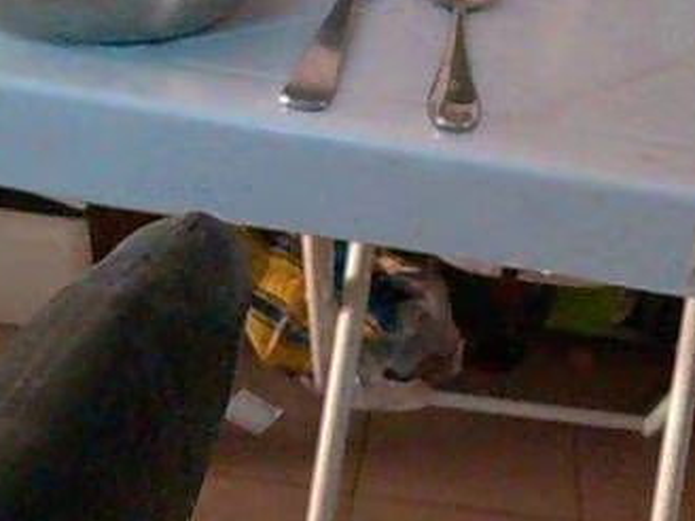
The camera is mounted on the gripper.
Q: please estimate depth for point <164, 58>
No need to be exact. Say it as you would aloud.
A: twenty-eight centimetres
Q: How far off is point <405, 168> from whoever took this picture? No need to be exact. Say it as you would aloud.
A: twenty-five centimetres
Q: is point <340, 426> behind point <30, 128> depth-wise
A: yes
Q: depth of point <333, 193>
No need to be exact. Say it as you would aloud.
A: twenty-five centimetres
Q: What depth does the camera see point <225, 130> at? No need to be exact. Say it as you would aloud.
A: twenty-five centimetres
